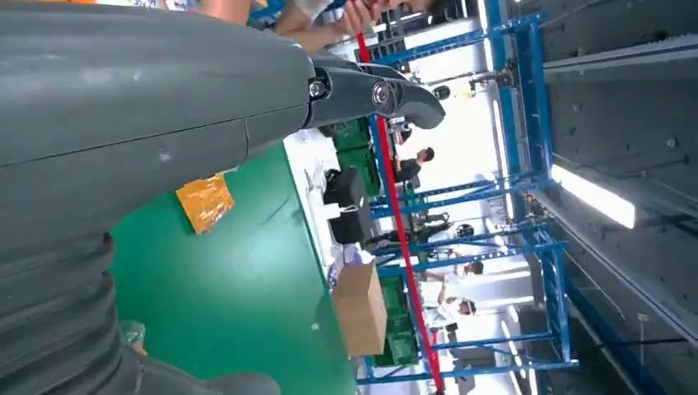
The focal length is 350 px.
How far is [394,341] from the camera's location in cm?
267.3
